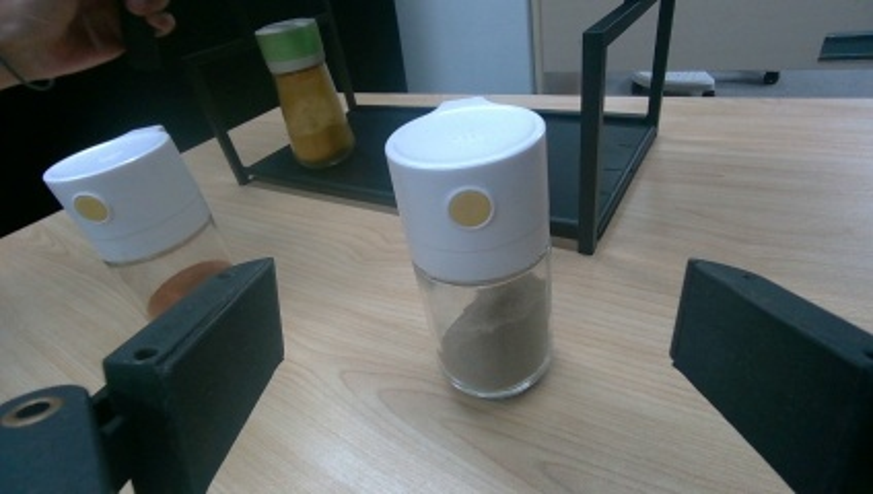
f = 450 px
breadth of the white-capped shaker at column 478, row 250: 6cm
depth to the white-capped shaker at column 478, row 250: 16cm
